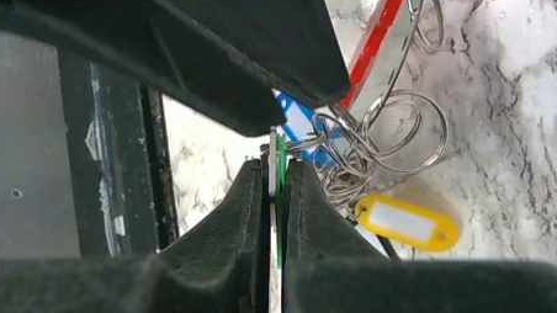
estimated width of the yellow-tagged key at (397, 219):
0.020 m.
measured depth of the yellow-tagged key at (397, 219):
0.231 m.
